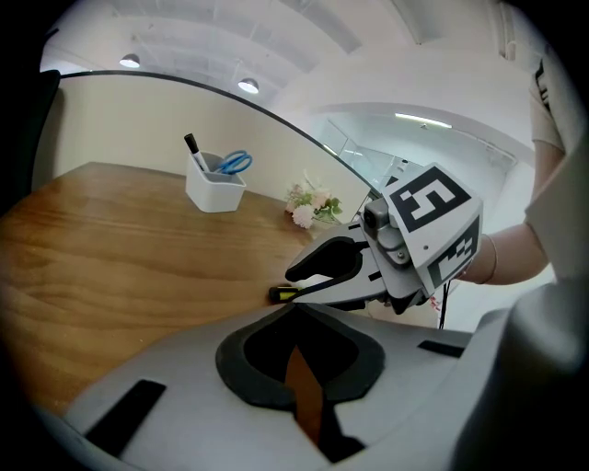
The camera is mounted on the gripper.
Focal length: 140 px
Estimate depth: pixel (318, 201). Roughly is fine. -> around 38 cm
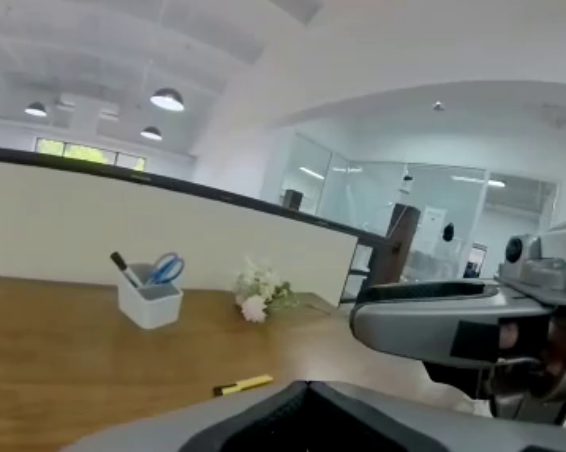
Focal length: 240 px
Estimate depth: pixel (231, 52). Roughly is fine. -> around 375 cm
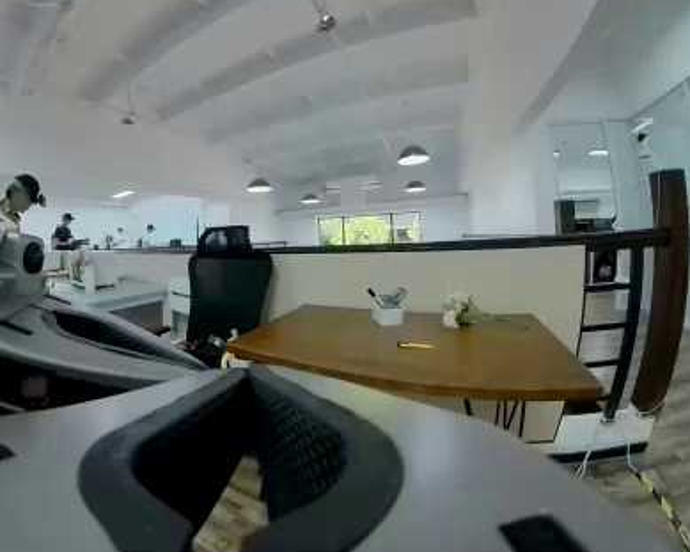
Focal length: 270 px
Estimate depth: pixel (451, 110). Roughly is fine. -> around 479 cm
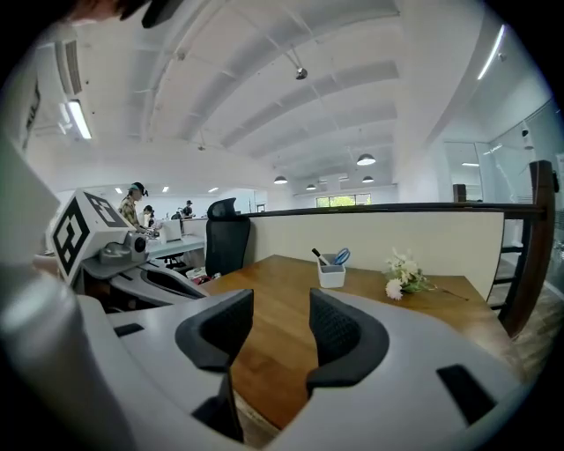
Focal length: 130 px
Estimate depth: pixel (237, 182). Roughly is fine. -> around 497 cm
